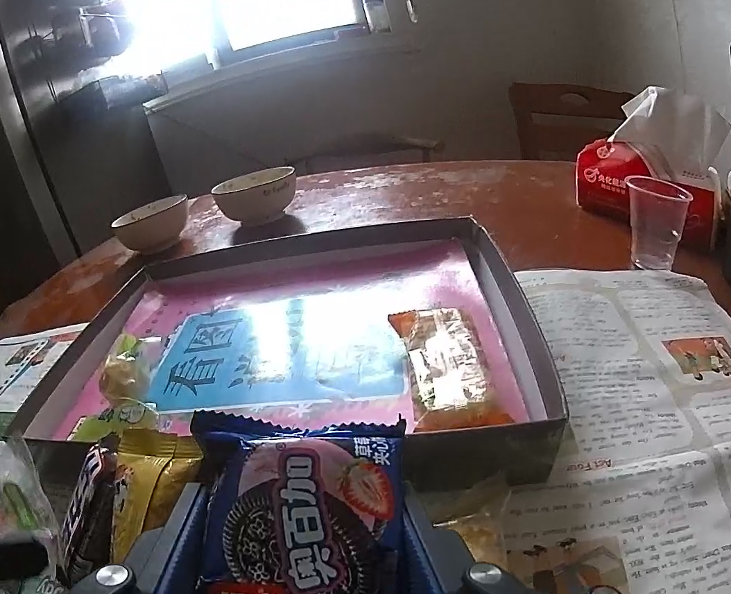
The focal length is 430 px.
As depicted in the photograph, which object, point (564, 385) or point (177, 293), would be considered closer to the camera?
point (564, 385)

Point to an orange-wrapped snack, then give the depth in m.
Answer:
(450, 369), 0.188 m

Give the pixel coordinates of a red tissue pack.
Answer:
(644, 168)

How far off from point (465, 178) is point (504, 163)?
0.445ft

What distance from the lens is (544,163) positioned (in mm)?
689

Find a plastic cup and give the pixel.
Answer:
(655, 229)

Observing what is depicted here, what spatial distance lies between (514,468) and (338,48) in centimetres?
135.1

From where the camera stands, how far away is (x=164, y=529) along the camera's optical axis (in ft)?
0.26

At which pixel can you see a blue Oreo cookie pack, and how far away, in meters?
(306,535), 0.087 meters

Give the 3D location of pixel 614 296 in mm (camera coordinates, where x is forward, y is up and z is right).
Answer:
(290, 10, 193)

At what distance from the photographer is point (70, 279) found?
1.768 feet

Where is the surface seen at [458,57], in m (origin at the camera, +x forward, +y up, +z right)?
(1.176, 0.766, 0.315)

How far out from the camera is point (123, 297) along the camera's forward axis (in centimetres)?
33.1

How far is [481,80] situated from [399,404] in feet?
4.27

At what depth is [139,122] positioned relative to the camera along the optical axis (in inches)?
46.91

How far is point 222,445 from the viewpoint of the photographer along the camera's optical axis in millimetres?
105

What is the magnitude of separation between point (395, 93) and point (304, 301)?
1.15 metres

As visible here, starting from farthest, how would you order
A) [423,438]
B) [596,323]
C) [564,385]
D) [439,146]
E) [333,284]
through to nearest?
[439,146] > [333,284] > [596,323] > [564,385] > [423,438]

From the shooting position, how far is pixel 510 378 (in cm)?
21.0

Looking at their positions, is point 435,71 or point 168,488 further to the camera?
point 435,71

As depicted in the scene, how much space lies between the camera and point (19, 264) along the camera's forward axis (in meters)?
0.82
